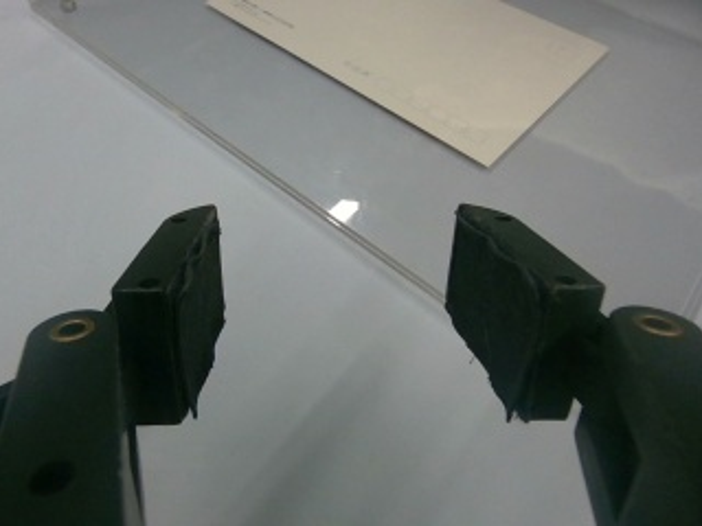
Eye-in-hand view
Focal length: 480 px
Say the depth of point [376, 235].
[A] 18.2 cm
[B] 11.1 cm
A
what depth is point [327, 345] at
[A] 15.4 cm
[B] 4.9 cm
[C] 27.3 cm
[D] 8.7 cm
A
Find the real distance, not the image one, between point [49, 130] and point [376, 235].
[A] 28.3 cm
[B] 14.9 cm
B
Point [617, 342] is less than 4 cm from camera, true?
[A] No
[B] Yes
A
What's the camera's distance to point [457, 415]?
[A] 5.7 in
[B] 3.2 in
A
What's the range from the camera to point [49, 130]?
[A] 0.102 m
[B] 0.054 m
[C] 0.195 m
C
